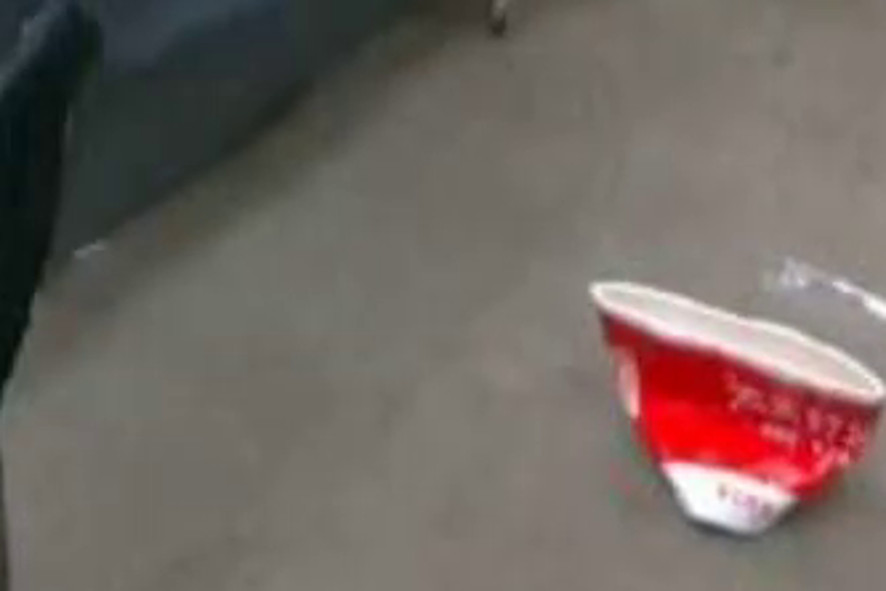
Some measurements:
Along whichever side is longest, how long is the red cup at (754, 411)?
Approximately 5.2 inches.
